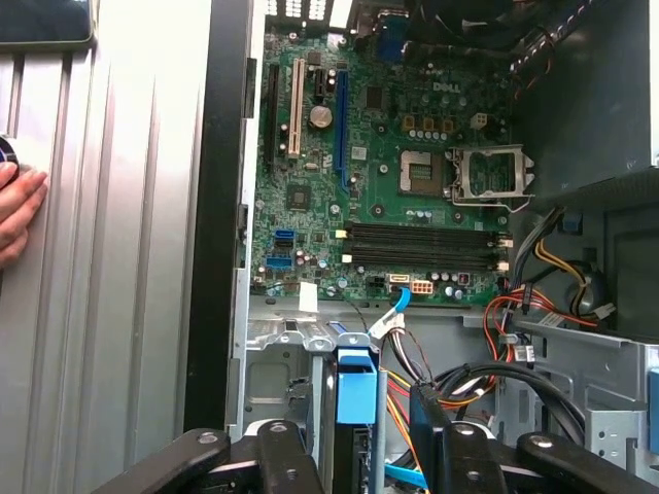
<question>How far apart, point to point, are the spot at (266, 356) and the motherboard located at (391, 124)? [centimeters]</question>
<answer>24.4 cm</answer>
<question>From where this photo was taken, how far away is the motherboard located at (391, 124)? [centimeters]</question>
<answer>38.1 cm</answer>
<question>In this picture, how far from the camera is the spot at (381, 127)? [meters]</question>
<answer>0.380 m</answer>
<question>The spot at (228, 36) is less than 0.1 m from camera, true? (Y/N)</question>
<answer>N</answer>
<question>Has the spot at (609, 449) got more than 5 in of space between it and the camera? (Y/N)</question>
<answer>Y</answer>
